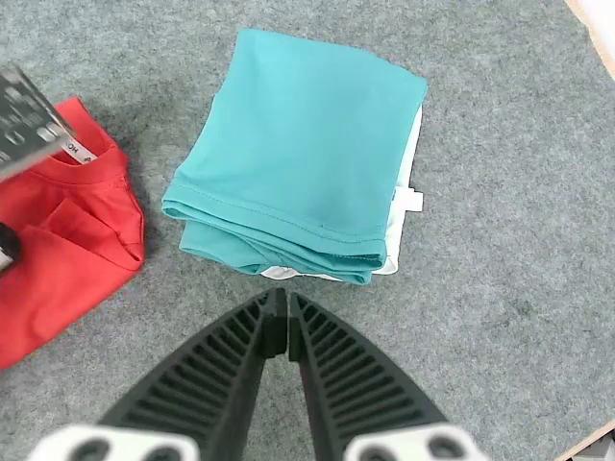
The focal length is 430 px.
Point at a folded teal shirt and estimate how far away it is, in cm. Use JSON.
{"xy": [307, 144], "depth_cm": 29.6}
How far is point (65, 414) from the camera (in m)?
0.268
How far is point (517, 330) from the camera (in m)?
0.330
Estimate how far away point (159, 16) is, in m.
0.340
